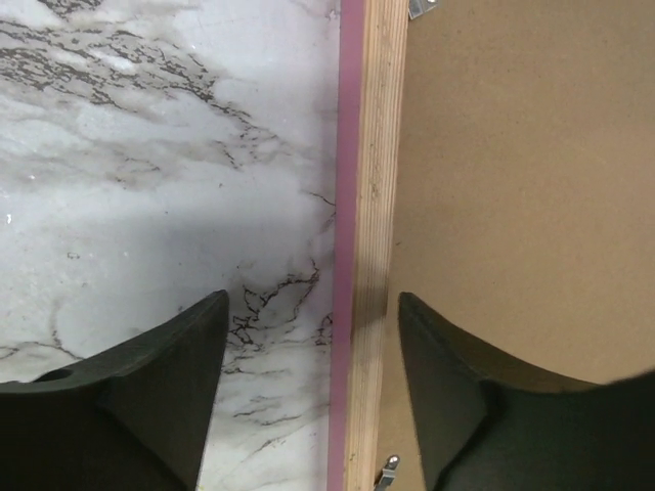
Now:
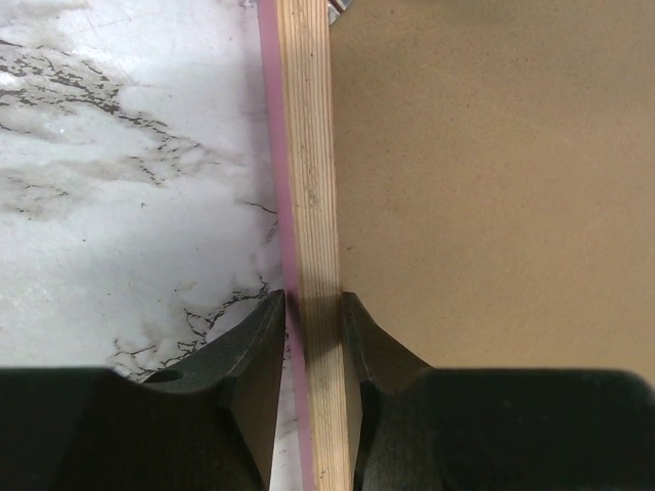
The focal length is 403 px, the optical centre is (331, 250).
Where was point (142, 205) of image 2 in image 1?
[220, 185]
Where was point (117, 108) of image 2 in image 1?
[211, 97]
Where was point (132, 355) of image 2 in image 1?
hidden
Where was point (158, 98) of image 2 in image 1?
[246, 91]
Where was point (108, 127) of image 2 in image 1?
[201, 113]
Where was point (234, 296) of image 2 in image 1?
[288, 278]
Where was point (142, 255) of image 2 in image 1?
[214, 231]
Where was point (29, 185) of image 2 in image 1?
[128, 158]
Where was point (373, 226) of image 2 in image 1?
[420, 225]
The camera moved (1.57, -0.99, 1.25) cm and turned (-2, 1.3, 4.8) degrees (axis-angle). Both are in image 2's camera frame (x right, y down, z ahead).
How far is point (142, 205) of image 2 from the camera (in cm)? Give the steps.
Match in image 1: (220, 185)
Lens distortion: small
With the camera's turn undone = (220, 185) rotated by (2, -1.3, -4.8) degrees = (204, 180)
Shift in x = 204 - 142 = 62 px
Pixels from centre = 204 - 331 = -127 px
Depth = (focal length * move right - pixels from centre * move ahead) / shift = (403 * 1.57 - (-127) * 1.25) / 62 = (632.71 - (-158.75)) / 62 = 791.46 / 62 = 12.8 cm
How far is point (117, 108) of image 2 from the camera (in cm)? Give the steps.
Match in image 1: (211, 97)
Lens distortion: small
With the camera's turn undone = (211, 97) rotated by (2, -1.3, -4.8) degrees = (186, 91)
Shift in x = 186 - 117 = 69 px
Pixels from centre = 186 - 331 = -145 px
Depth = (focal length * move right - pixels from centre * move ahead) / shift = (403 * 1.57 - (-145) * 1.25) / 69 = (632.71 - (-181.25)) / 69 = 813.96 / 69 = 11.8 cm
